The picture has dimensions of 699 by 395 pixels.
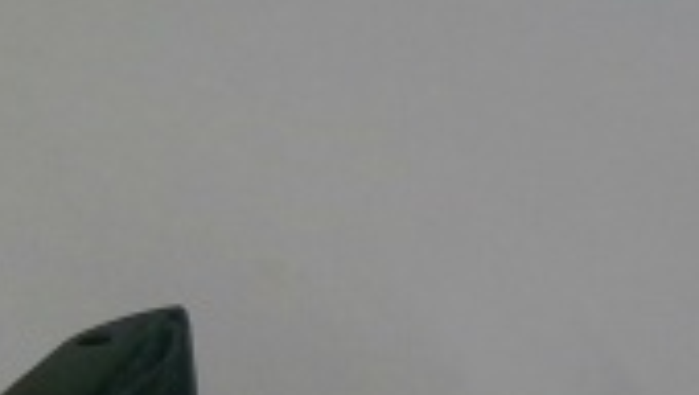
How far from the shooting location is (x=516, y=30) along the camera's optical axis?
9.47 inches

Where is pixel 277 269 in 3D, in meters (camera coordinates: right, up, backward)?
(-0.012, -0.013, -0.167)

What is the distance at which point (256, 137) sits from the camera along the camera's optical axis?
190mm

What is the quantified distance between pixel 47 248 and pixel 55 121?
0.101 feet

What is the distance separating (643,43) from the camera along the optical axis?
25.4 centimetres

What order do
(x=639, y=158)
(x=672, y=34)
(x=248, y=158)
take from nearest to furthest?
1. (x=248, y=158)
2. (x=639, y=158)
3. (x=672, y=34)

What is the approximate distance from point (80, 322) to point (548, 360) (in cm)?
8.3

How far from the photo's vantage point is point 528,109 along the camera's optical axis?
0.219m

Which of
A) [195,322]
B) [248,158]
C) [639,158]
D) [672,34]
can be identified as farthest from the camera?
[672,34]

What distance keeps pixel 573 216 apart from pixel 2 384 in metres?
0.119

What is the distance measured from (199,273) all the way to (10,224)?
0.032m

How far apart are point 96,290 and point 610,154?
0.405 ft

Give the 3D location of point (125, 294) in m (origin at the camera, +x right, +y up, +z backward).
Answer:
(-0.037, -0.017, -0.156)

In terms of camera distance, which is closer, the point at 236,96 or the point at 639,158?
the point at 236,96

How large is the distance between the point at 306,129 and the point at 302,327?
0.166 ft

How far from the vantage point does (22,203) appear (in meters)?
0.165

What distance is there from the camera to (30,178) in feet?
0.554

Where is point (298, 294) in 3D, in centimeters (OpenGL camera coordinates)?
(-0.9, -1.8, -16.4)

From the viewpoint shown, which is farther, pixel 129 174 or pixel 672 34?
pixel 672 34

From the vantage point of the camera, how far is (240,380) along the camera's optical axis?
149 mm

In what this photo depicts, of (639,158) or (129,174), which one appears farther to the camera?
(639,158)

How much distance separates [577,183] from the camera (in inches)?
8.05

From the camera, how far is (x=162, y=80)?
19.4cm
